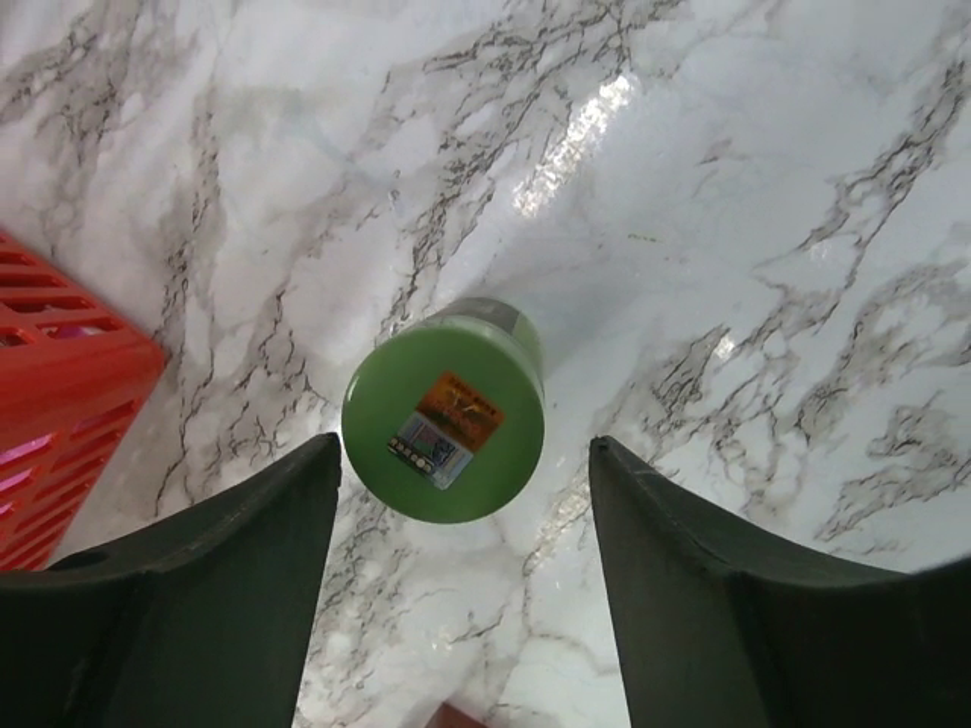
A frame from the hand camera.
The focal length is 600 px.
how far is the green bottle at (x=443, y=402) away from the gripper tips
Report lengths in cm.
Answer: 1.7 cm
